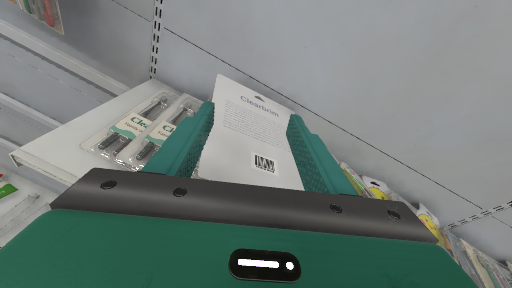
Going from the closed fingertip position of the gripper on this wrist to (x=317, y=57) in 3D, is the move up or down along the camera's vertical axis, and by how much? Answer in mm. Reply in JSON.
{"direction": "up", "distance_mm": 141}

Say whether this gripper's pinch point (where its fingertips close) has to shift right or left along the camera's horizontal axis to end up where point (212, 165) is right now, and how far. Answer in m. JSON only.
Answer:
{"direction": "left", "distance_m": 0.049}

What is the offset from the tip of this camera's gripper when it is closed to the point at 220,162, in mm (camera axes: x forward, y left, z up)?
(46, 41, -50)

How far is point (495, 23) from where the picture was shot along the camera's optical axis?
0.967 ft

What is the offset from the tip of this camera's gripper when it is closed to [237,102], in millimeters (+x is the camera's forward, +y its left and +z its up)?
(150, 29, 49)

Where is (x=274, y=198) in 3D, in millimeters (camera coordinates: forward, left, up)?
(76, -7, -21)

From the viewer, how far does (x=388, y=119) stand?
1.374ft

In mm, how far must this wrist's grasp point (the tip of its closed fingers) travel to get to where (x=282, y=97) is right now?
264

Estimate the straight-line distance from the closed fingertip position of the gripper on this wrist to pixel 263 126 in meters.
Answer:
0.149

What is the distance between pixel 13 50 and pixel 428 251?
0.961 meters

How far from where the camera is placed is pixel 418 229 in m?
0.073

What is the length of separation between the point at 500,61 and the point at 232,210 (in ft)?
1.635

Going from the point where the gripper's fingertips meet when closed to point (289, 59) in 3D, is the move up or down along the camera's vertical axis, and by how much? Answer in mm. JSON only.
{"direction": "up", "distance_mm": 143}

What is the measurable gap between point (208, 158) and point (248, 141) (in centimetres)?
8.0

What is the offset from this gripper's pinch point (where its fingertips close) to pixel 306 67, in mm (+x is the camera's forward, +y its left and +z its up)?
(192, -106, 128)

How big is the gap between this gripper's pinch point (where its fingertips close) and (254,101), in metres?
0.193

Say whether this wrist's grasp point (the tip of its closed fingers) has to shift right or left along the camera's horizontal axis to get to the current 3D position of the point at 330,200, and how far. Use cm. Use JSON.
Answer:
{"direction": "right", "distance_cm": 3.4}

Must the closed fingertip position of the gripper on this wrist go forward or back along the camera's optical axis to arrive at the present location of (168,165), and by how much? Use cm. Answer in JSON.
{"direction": "back", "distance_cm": 10.8}

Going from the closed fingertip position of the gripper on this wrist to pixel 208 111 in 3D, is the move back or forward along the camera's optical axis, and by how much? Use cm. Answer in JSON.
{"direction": "back", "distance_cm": 3.3}

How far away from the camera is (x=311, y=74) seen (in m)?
0.404
